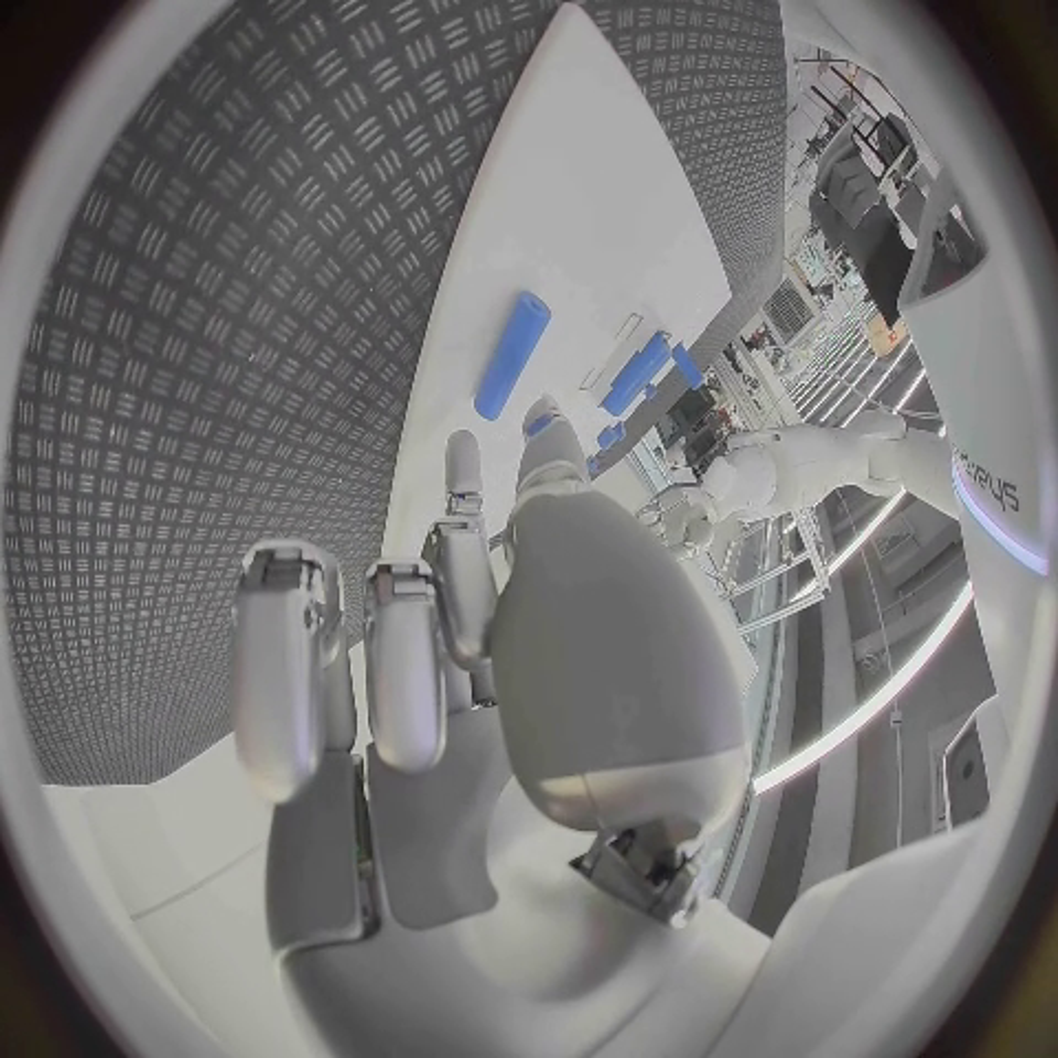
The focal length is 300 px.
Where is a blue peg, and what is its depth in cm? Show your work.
Position in the image: (512, 355)
Opposite edges: (480, 413), (537, 299)
Size in pixels = sqrt((537 - 480)^2 + (413 - 299)^2) = 127 px
Real size ≈ 4.8 cm
Distance from the camera = focal length * real size / size in pixels = 300 * 4.8 / 127 = 11.3 cm
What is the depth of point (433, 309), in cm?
9.1
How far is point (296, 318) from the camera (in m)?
0.06
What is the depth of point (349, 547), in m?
0.18
